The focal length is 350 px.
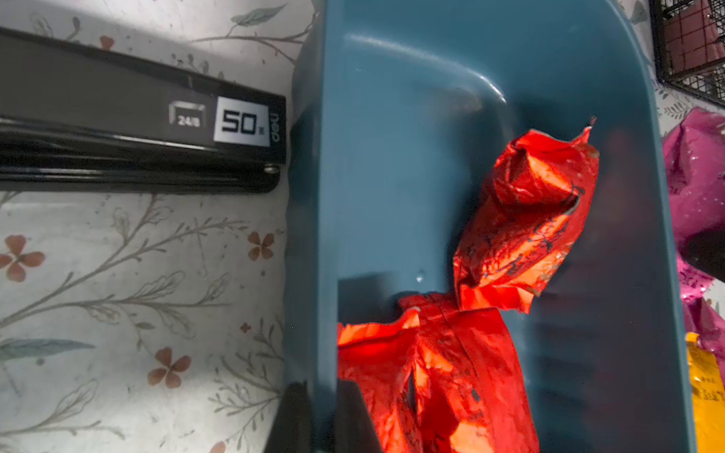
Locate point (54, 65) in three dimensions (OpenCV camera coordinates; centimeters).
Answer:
(-7.8, -3.8, 7.6)

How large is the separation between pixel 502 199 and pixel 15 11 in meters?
0.208

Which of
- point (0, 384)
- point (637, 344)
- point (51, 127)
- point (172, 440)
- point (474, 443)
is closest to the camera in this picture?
point (51, 127)

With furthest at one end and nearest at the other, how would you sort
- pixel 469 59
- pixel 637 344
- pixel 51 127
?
pixel 469 59 > pixel 637 344 > pixel 51 127

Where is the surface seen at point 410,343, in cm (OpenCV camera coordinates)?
(1.7, 4.2, 14.4)

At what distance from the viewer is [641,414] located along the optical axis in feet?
0.563

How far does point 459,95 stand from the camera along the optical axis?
19.7 cm

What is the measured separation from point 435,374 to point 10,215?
16.3 centimetres

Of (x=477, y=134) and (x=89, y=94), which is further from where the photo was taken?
(x=477, y=134)

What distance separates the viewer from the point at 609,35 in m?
0.171

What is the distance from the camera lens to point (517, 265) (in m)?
0.168

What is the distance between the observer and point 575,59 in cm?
18.4

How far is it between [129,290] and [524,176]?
16.5 cm

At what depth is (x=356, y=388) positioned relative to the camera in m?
0.093

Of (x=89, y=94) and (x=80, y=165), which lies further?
(x=80, y=165)

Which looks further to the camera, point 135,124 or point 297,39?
point 297,39

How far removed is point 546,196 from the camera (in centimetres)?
16.4

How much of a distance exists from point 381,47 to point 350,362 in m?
0.136

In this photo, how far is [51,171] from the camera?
0.103m

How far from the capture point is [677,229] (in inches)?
9.15

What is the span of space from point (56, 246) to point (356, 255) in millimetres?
114

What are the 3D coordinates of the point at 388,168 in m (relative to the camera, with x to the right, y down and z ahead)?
(0.011, -0.027, 0.171)

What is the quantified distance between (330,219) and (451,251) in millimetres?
116
